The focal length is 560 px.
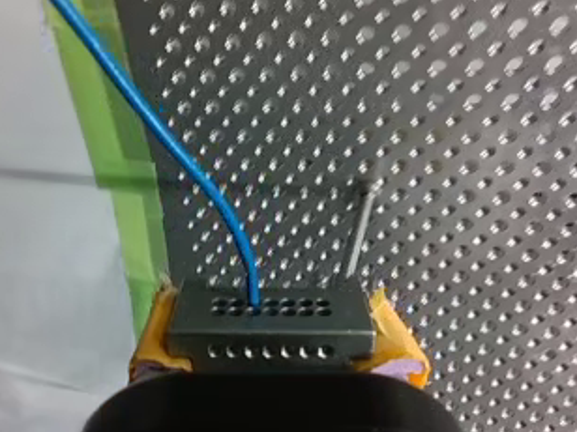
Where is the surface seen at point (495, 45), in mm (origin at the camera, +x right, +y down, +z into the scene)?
(112, -92, 317)

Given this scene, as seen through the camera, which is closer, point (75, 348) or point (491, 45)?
point (491, 45)

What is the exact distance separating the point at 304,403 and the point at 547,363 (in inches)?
14.80

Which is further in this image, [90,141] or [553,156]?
[90,141]

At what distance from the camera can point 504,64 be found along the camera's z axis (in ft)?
1.041

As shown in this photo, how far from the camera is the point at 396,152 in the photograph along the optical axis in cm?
35.5

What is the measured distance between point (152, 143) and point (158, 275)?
0.115 metres

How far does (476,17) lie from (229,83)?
5.80 inches

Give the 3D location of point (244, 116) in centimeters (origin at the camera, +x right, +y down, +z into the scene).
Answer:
(-2.9, -6.5, 36.8)

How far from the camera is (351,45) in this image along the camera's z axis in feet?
1.088

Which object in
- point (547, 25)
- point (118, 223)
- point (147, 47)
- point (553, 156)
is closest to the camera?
point (547, 25)

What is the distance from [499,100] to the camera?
32.6cm

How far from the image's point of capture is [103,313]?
0.493m

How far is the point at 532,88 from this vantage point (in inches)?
12.61

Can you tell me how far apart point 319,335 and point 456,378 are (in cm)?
35.0

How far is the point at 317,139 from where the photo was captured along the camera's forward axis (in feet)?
1.191

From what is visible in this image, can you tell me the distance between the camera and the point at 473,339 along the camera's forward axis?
407 millimetres
